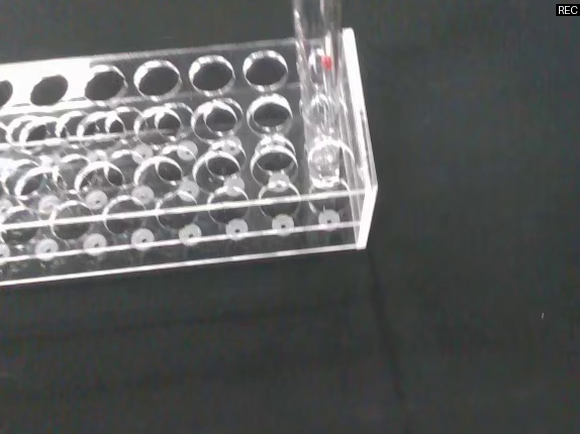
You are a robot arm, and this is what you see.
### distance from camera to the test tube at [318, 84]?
roughly 9.9 in

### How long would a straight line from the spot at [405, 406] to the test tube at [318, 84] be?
roughly 5.9 in

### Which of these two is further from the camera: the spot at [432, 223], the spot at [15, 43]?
the spot at [15, 43]

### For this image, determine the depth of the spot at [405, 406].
roughly 11.1 in

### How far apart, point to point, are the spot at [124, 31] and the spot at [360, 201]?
roughly 7.8 in

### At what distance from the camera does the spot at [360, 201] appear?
roughly 10.6 in

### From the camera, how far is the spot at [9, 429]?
roughly 11.4 in

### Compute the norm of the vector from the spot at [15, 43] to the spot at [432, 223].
roughly 10.5 in

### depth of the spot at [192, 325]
roughly 11.9 in

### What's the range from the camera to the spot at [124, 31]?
roughly 14.8 in

